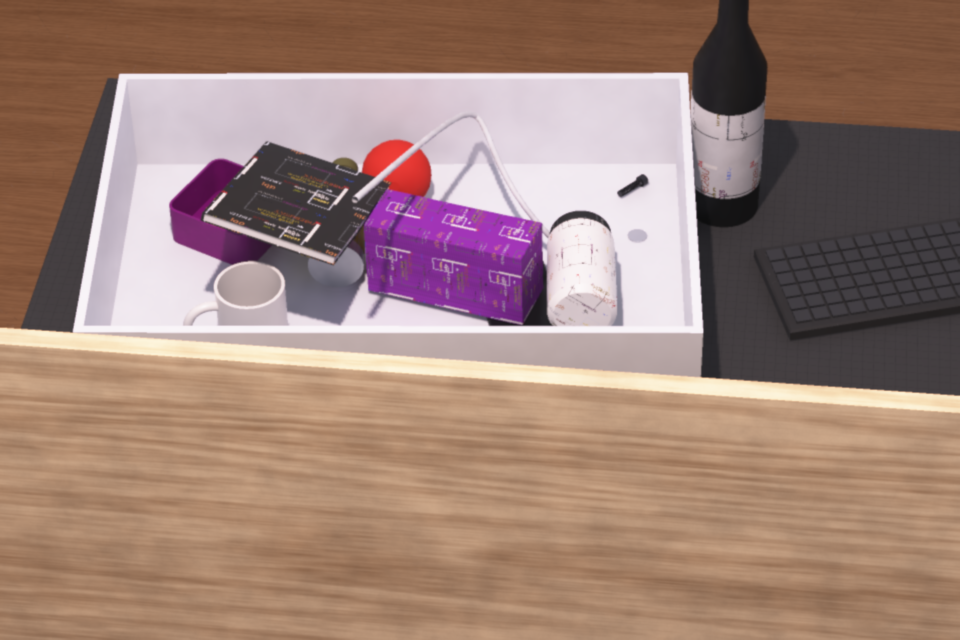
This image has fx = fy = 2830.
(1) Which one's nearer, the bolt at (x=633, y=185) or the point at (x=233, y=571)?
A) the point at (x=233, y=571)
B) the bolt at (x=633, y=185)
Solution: A
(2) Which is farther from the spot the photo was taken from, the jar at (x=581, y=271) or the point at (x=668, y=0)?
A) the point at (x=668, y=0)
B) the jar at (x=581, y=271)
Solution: A
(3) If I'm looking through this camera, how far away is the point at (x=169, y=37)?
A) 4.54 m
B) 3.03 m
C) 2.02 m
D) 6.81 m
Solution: A
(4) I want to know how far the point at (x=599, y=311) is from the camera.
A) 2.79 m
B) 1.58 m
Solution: A
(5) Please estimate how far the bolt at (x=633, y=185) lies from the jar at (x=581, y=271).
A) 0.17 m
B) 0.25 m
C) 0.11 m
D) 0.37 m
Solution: B
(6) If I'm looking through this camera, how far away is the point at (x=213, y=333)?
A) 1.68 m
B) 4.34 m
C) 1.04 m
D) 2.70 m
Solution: D
